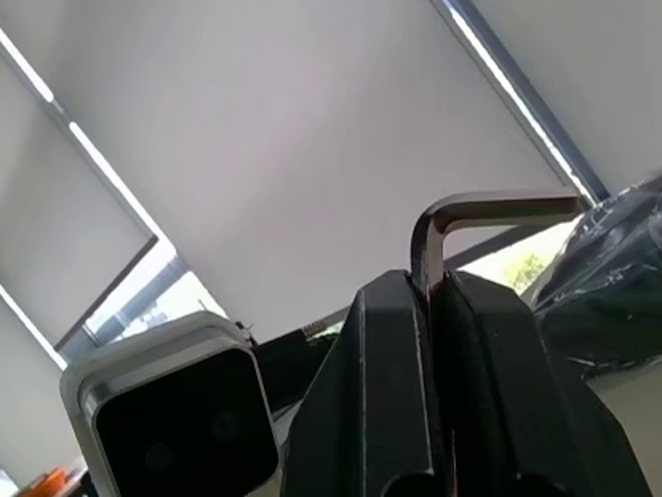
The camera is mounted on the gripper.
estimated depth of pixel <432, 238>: 0.098 metres
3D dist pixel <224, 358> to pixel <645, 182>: 0.629 metres
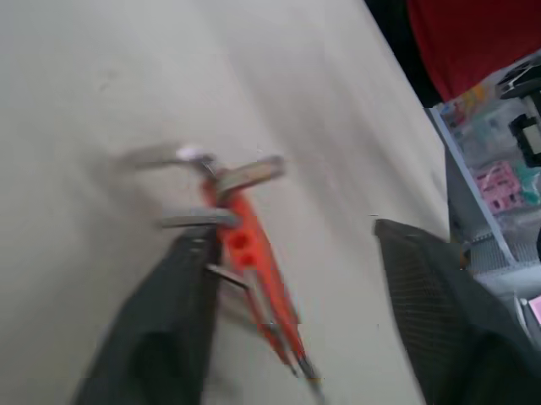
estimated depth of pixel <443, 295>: 0.065 metres
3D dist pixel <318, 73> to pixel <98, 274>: 0.241 metres
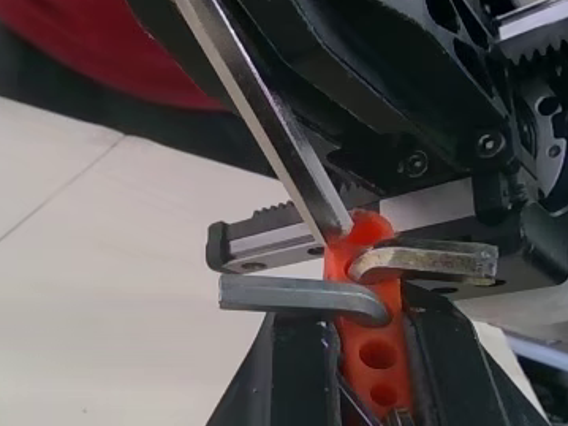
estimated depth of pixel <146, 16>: 0.081 metres
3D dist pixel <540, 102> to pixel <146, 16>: 0.079 metres
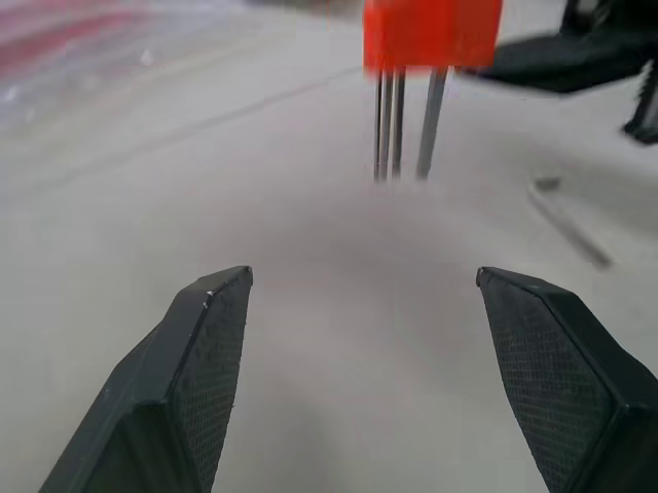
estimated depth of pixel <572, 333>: 0.067 metres
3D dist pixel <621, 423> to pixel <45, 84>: 0.356 metres
